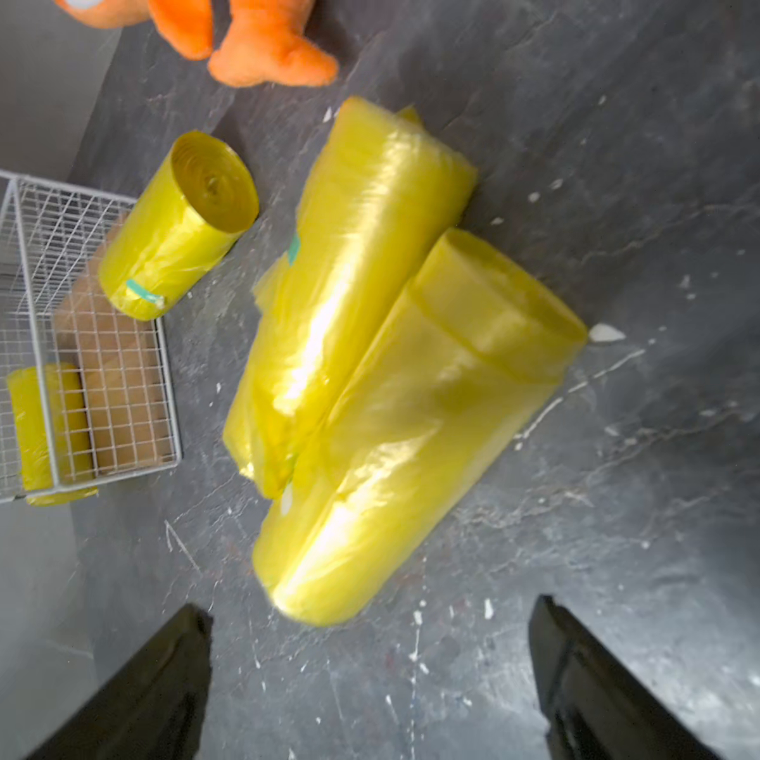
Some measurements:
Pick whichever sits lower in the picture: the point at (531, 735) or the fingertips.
the point at (531, 735)

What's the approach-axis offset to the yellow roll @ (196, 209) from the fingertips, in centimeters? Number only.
16.0

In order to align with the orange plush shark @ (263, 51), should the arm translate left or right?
left

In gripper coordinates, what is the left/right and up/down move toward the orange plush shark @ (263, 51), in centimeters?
left by 4.8, then up by 12.2

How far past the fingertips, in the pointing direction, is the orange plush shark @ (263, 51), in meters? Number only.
0.145

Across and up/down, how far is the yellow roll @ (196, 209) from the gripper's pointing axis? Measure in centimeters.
left by 9.2, then up by 6.4

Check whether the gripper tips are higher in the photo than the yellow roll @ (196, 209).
no

